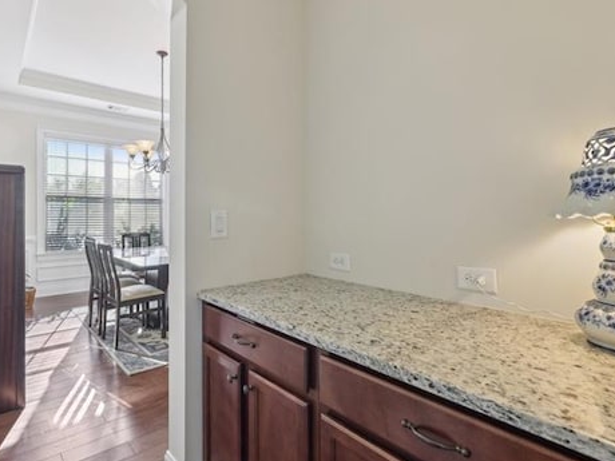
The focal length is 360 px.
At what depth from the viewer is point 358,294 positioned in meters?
1.65

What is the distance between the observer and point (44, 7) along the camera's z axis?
273cm

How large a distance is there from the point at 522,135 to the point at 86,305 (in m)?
5.18

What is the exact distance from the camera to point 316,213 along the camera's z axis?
2.05 meters

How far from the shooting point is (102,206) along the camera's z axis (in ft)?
18.1

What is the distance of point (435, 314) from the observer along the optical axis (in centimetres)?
136

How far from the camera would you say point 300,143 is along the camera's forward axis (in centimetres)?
207

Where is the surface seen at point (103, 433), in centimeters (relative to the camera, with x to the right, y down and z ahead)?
(-119, 118, 203)

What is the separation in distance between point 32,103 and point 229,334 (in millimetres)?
5381

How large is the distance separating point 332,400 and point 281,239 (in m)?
1.03

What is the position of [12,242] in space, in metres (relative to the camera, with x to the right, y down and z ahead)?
(-1.95, 0.08, 2.22)

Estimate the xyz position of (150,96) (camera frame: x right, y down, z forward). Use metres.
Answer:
(-2.40, -2.03, 5.20)

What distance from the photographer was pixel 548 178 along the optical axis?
130cm

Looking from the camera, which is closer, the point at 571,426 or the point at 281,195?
the point at 571,426

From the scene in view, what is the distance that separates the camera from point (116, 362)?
9.56 ft

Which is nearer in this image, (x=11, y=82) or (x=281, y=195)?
(x=281, y=195)

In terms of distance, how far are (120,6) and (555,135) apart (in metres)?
3.19

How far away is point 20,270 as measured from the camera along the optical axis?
226cm

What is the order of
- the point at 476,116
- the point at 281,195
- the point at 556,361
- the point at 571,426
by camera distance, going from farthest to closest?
the point at 281,195
the point at 476,116
the point at 556,361
the point at 571,426

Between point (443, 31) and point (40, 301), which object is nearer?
point (443, 31)

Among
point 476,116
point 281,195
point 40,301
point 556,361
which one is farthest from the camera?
point 40,301

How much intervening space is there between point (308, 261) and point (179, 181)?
875 mm

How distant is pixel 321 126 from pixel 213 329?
122 centimetres
